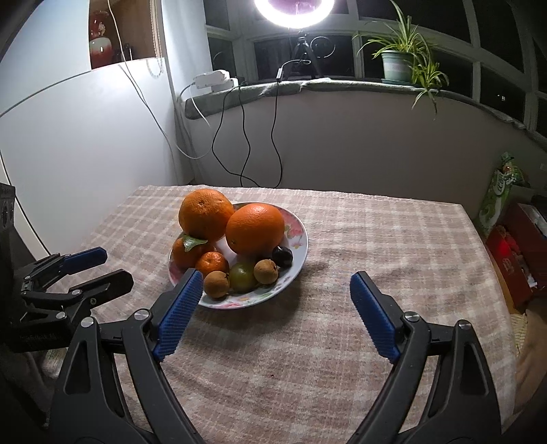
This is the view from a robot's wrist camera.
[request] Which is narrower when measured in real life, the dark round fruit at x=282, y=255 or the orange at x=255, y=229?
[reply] dark round fruit
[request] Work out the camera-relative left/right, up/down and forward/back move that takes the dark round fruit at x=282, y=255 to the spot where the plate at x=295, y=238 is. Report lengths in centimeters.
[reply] 1.7 to the right, 1.5 up, 3.3 forward
